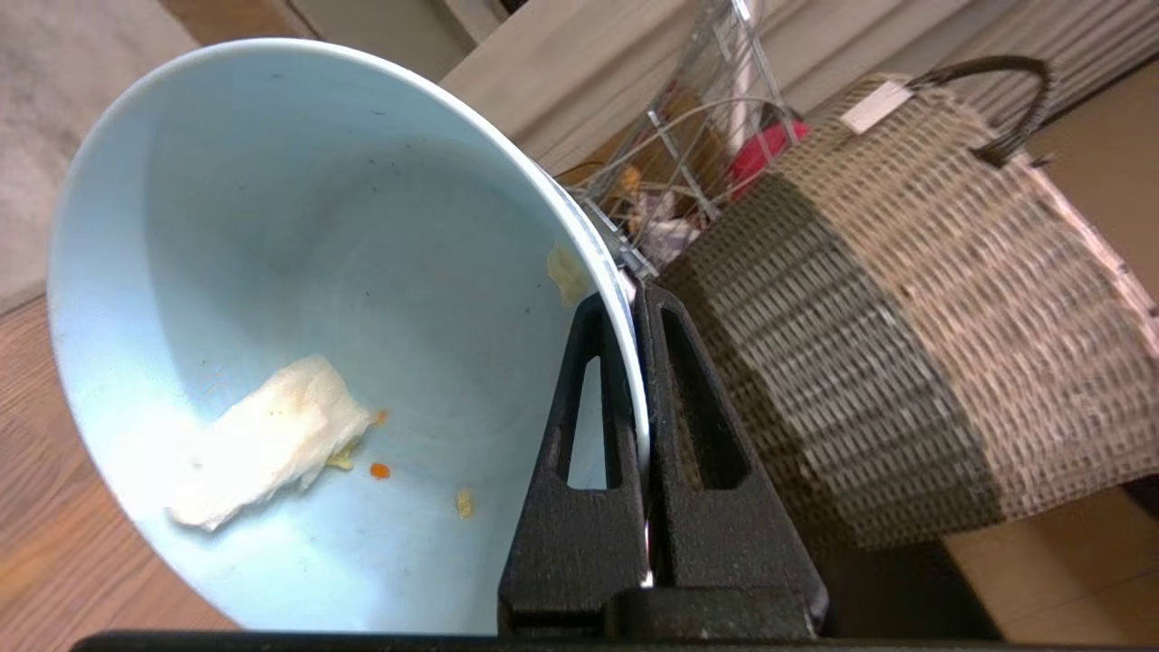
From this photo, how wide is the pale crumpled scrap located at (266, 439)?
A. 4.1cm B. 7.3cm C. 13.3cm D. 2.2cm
D
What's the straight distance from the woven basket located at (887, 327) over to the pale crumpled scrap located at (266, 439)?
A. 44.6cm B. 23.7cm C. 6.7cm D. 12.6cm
A
